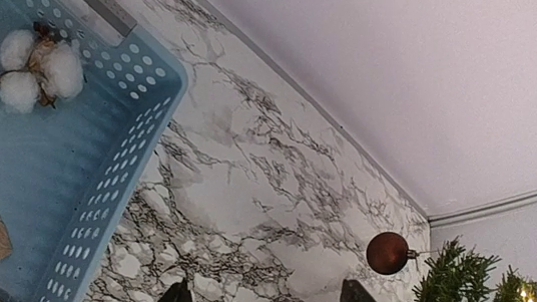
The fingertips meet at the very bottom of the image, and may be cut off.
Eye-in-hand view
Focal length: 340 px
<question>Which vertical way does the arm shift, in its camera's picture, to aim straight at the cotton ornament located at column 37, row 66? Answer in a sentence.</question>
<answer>I'd say up.</answer>
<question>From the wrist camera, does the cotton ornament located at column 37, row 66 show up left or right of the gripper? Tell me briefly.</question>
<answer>Should be left.</answer>
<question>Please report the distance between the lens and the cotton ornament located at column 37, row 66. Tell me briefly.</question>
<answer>Around 0.232 metres.</answer>
